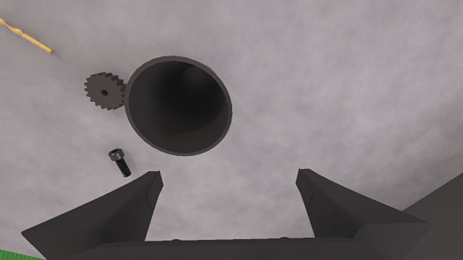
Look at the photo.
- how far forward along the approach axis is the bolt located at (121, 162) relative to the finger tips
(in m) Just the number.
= 0.125
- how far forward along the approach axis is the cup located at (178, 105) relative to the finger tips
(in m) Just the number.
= 0.105
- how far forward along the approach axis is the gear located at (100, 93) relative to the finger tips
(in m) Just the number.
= 0.126
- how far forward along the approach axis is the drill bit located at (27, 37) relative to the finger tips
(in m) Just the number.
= 0.133
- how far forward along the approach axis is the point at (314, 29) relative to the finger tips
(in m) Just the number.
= 0.153
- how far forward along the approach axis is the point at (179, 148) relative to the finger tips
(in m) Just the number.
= 0.036
